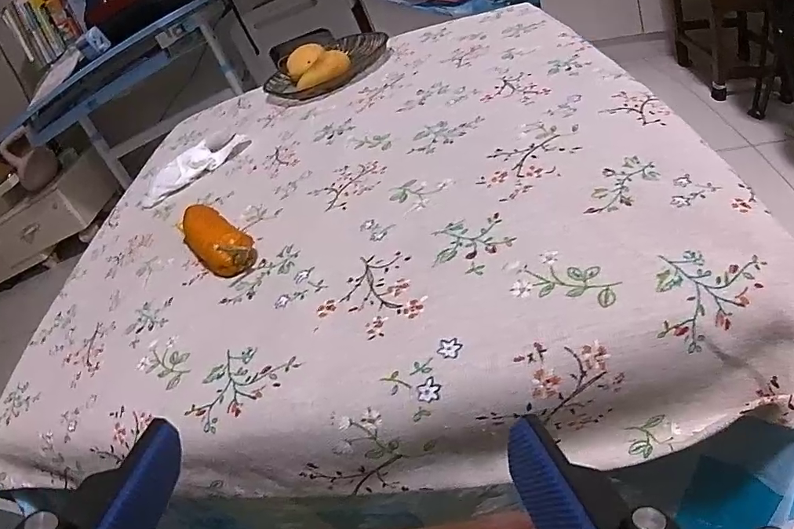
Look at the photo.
[request] Panning which way, right or left, would be a mistake if you want the crumpled white tissue @ (188,165) centred in the shot? Format: JSON
[reply] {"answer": "right"}
[request] If this photo were rotated 180 degrees, would the crumpled white tissue @ (188,165) end up left of centre? Format: JSON
[reply] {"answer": "no"}
[request] To move the orange wrapper @ (217,240) farther from the middle of the picture, which way would it have to go, right or left? Format: JSON
[reply] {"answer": "left"}
[request] Should someone behind the camera, looking the same way, grab the orange wrapper @ (217,240) with their left or right hand if they want to reach across their body? Format: JSON
[reply] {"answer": "right"}
